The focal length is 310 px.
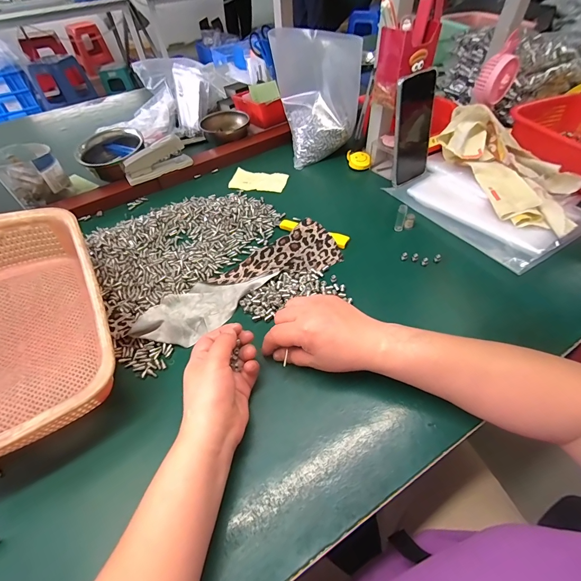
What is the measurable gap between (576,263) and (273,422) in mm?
452

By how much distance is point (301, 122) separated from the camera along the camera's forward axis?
2.037 ft

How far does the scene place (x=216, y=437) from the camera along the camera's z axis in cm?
25.7

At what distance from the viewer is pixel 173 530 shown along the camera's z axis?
21.6cm

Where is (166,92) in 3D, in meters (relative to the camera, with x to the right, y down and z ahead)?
(-0.302, -0.484, 0.769)

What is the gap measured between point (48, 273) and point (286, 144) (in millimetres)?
479

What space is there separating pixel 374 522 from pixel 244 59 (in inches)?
44.04

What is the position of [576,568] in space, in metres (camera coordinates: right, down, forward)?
(0.190, 0.185, 0.209)

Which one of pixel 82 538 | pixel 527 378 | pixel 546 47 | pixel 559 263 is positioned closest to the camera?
pixel 527 378

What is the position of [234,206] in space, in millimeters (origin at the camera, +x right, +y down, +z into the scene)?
(-95, -143, 536)

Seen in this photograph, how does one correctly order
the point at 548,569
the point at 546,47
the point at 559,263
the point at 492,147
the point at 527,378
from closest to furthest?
1. the point at 548,569
2. the point at 527,378
3. the point at 559,263
4. the point at 492,147
5. the point at 546,47

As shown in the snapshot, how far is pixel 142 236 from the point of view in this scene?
1.664 ft

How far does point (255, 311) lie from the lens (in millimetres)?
402

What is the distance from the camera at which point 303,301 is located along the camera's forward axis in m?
0.34

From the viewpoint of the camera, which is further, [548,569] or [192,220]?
[192,220]

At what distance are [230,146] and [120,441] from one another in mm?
609

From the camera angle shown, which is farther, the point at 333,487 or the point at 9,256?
the point at 9,256

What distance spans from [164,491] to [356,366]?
19.1 centimetres

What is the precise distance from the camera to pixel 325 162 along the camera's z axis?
2.114 ft

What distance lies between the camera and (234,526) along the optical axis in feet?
0.87

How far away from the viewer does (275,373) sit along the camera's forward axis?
0.35 metres

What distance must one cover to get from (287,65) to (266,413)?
23.69 inches

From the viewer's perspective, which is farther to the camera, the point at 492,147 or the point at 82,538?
the point at 492,147
